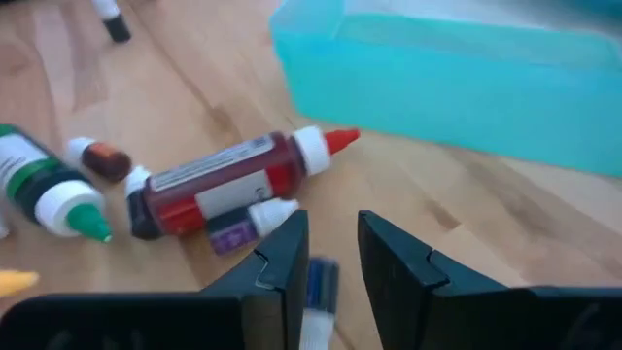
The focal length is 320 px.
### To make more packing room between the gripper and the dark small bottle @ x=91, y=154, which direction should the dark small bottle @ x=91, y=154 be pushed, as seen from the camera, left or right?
left

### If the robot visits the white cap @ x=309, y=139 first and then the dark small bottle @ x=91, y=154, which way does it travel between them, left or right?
left

